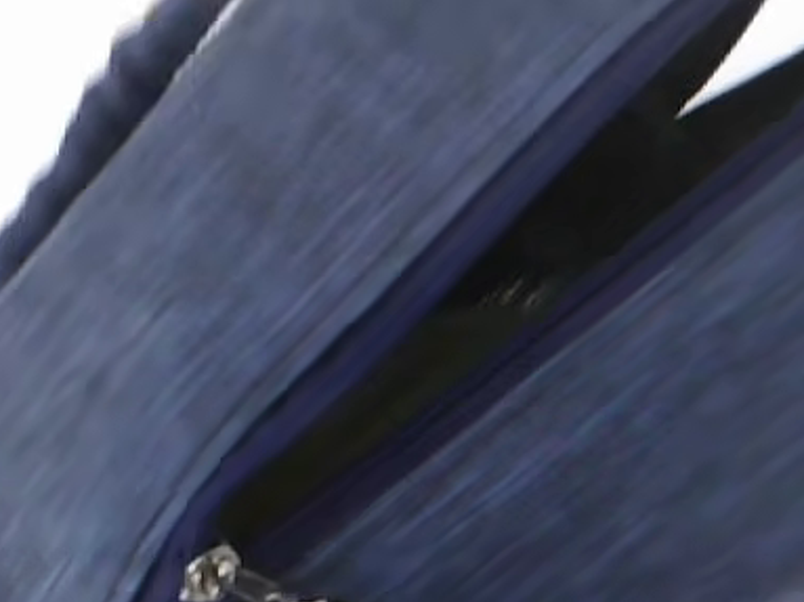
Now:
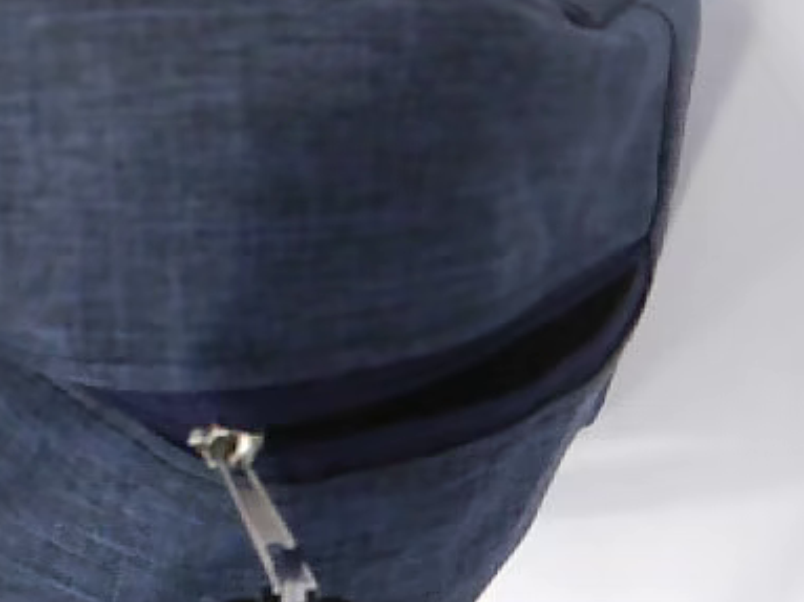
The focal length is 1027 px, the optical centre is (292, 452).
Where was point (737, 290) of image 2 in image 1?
out of view
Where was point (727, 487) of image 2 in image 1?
out of view
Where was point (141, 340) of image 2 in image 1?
out of view
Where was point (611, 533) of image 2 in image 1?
out of view
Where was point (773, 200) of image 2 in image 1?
out of view
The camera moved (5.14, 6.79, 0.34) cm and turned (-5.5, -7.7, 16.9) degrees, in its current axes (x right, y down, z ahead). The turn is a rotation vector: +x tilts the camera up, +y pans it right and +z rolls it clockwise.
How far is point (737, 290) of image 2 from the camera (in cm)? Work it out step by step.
In image 1: out of view, so can't triangulate
Depth by eye ≈ 30.4 cm
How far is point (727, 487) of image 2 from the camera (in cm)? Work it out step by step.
In image 1: out of view, so can't triangulate
Depth by eye ≈ 30.8 cm
